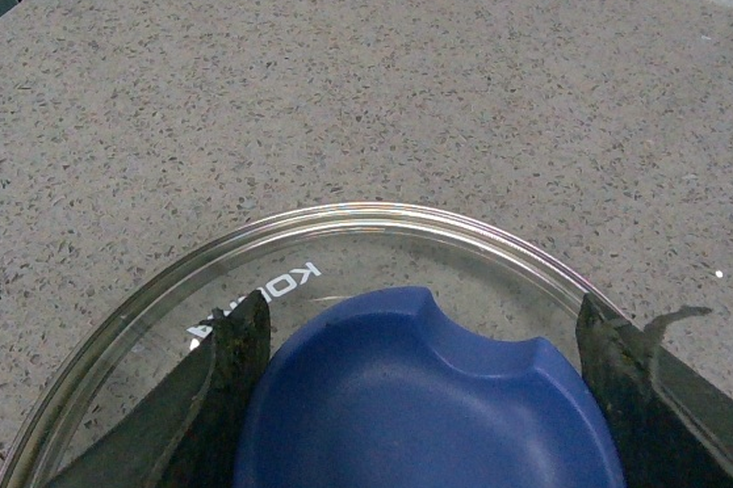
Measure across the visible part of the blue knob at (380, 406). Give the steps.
Actual span ~ 5.4 cm
Endpoints: (250, 406), (595, 406)
Span in pixels = 595 - 250 = 345 px
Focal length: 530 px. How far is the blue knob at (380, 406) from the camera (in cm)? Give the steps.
Distance = focal length * actual span / span in pixels = 530 * 5.4 / 345 = 8.3 cm
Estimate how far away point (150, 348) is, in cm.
14.0
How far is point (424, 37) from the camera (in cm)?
25.8
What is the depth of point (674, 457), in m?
0.07
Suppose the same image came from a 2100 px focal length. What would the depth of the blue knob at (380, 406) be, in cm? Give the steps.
Distance = focal length * actual span / span in pixels = 2100 * 5.4 / 345 = 32.9 cm
